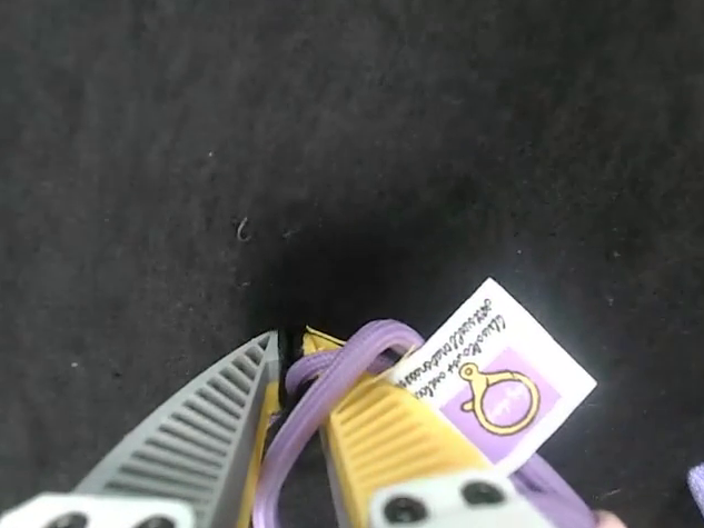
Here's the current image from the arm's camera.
Quick one: depth of the spot at pixel <404, 435>? Use a full sentence.
Answer:
The spot at pixel <404, 435> is at a depth of 9.7 cm.
How far is the spot at pixel <404, 435> located from the spot at pixel <191, 491>? Use a full sentence.
Answer:
A straight line from the spot at pixel <404, 435> to the spot at pixel <191, 491> would be 3.9 cm long.
What distance separates the spot at pixel <449, 438> from the camera? Use a full sentence.
Answer:
The spot at pixel <449, 438> has a depth from the camera of 9.4 cm.
What's the camera depth reading for the spot at pixel <179, 471>? Use a full sentence.
Answer:
The spot at pixel <179, 471> is at a depth of 8.5 cm.
Please give distance of the spot at pixel <449, 438> from the spot at pixel <239, 422>. Use a full sentence.
Answer:
The real-world distance between the spot at pixel <449, 438> and the spot at pixel <239, 422> is approximately 4.0 cm.
